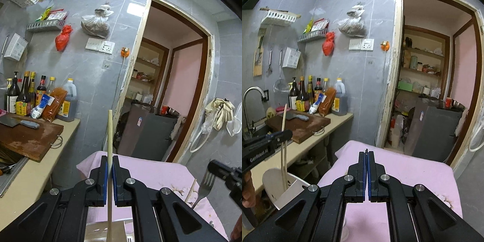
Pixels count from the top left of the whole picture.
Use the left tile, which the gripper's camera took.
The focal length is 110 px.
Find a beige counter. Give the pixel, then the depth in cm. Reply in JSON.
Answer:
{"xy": [23, 179], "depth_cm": 18.6}

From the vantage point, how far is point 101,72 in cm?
66.0

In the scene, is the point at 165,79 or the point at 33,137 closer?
the point at 33,137

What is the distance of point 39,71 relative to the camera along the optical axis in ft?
1.890

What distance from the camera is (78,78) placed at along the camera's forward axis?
0.646 m

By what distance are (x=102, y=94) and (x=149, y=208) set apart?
704 millimetres

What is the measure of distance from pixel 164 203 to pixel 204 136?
106.6cm

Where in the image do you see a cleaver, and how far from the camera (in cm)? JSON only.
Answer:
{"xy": [18, 123], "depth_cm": 35.3}

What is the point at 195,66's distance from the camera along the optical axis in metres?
1.128

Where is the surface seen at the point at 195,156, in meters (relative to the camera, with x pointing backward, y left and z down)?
(-0.906, -0.731, 0.323)

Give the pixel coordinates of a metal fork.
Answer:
[206,185]

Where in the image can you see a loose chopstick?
[190,191]

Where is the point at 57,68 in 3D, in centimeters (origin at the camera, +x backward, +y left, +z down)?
(-60.1, 39.4, -34.6)

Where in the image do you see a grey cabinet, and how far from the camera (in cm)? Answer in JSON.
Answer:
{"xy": [148, 134], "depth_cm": 124.5}

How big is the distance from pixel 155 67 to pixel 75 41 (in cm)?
175.3

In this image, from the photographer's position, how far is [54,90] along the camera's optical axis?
587 millimetres

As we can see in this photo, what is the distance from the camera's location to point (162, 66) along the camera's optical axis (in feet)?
6.095

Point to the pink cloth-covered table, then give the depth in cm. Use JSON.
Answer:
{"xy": [157, 173], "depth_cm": 42.4}

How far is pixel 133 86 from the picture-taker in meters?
2.065

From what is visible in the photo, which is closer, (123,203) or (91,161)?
(123,203)

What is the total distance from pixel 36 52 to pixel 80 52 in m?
0.331

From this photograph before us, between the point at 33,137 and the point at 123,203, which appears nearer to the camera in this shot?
the point at 123,203

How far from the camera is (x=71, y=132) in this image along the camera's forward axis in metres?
0.519
